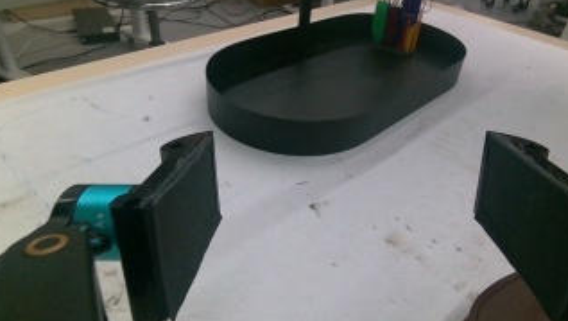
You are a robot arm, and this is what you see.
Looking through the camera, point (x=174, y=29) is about 2.154 m away.
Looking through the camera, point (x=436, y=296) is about 0.194 m away.
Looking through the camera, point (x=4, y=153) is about 0.272 m away.
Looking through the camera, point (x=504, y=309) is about 0.160 m away.
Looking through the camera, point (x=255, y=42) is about 0.376 m away.
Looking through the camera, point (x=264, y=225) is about 0.228 m away.
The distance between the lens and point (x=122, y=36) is 1.992 m.
